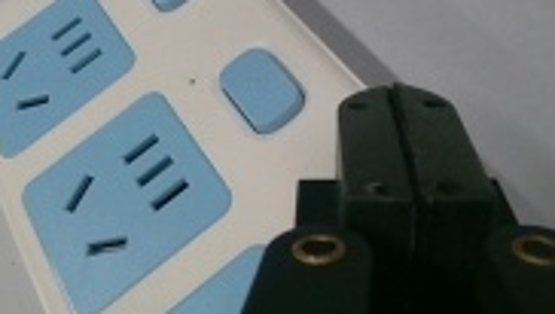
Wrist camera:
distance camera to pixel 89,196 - 13.0 cm
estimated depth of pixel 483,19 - 15.2 cm
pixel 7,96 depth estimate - 15.0 cm
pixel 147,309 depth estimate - 11.6 cm
